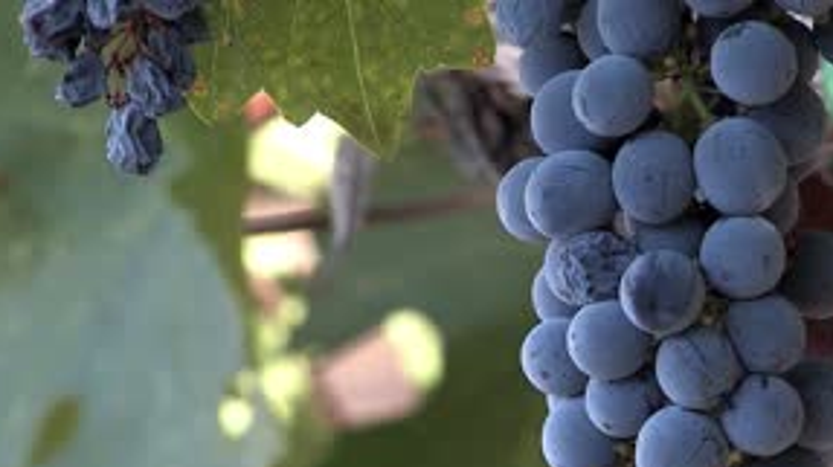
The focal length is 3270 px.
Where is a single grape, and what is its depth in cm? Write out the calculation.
Location: (738, 166)
Edge pixels: (721, 120), (758, 213)
Span in pixels = sqrt((758 - 721)^2 + (213 - 120)^2) = 100 px
Actual span ≈ 1.3 cm
Distance = focal length * actual span / span in pixels = 3270 * 1.3 / 100 = 42.5 cm
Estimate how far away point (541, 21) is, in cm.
43.0
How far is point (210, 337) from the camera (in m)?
0.627
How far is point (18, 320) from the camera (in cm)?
67.9
